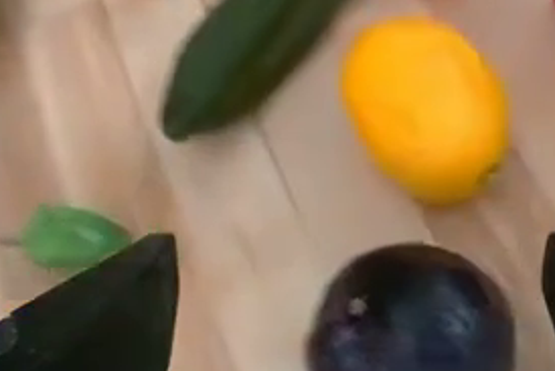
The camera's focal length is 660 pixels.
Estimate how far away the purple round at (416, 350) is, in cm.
18.5
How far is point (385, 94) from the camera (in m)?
0.224
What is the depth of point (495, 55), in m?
0.277
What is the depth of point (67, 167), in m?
0.289
